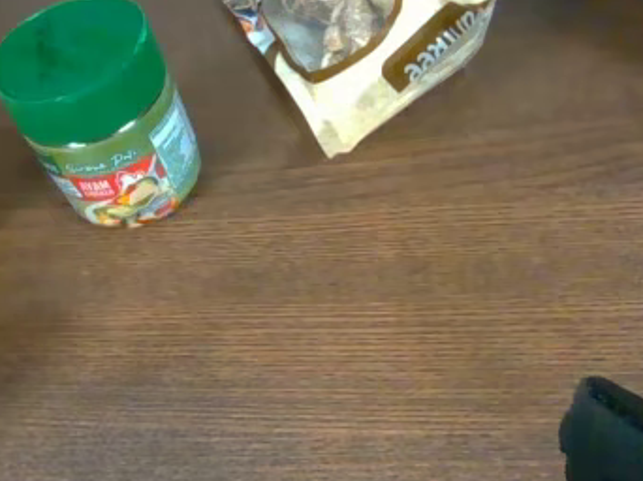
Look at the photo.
To extend this photo's scene beyond the green-lidded jar, continuing away from the gripper, should I add canvas on the left or right edge? left
To move the green-lidded jar farther from the frame's centre, would a right or left pan of the camera help? right
